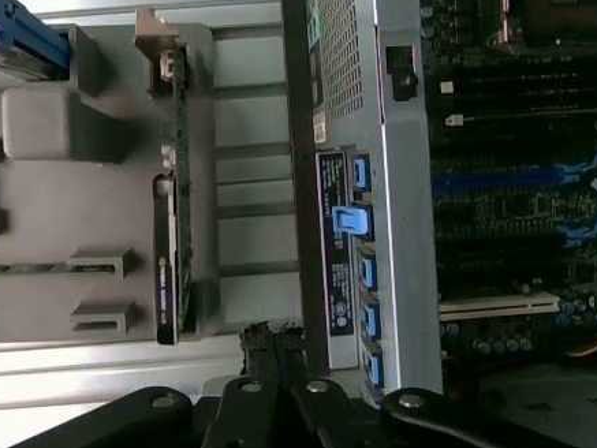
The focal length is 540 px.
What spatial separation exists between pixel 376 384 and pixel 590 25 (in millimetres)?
277

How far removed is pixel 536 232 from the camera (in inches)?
14.43

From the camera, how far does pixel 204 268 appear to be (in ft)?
1.17

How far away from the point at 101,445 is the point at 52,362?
0.31 meters

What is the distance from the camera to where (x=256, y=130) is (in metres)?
0.36

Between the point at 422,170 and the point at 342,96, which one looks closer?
the point at 422,170

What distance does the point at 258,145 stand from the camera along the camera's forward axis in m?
0.36

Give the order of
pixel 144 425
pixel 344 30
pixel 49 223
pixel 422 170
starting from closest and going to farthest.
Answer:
pixel 144 425 → pixel 422 170 → pixel 344 30 → pixel 49 223

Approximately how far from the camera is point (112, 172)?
34.4 cm

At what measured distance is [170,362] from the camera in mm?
368

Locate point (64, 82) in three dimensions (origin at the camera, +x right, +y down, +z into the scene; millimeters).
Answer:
(-136, -82, 296)

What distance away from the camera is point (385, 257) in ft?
0.68

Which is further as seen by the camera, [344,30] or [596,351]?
[596,351]

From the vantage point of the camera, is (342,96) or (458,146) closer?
(342,96)

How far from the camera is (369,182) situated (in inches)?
8.62

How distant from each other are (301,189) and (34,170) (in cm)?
17.6

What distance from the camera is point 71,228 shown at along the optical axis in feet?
1.13

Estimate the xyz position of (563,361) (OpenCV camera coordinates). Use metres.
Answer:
(0.167, 0.086, 0.362)

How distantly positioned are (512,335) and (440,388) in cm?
18.1

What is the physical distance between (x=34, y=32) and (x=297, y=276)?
8.67 inches

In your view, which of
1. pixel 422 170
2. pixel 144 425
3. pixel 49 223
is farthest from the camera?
pixel 49 223

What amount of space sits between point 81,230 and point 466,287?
0.26 meters

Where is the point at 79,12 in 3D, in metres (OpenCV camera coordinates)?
(-0.145, -0.140, 0.336)
